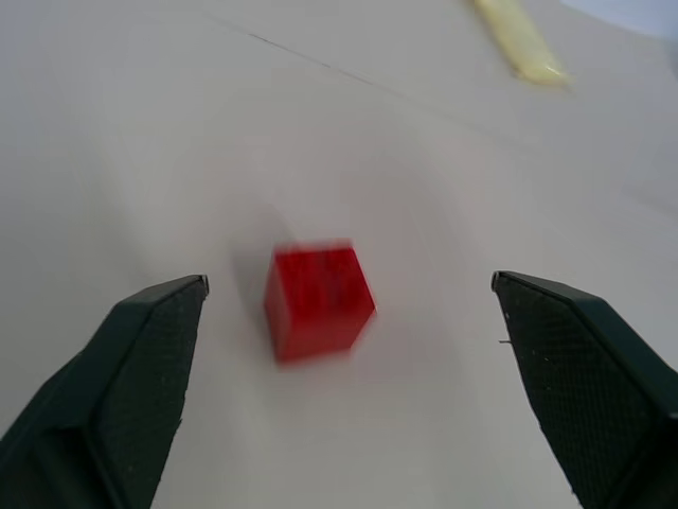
The direct distance between the point at column 611, row 334 and the red cube at column 318, row 299 works out to 0.083 m.
Subtracting the depth of the point at column 575, row 371 from that of the point at column 264, row 348 gives 0.077 m.
The red cube at column 318, row 299 appears at a camera distance of 0.134 m.
The straight-line distance between the point at column 585, row 479 and the point at column 584, row 484 is 0.001 m.
The point at column 585, row 479 appears at a camera distance of 0.068 m.
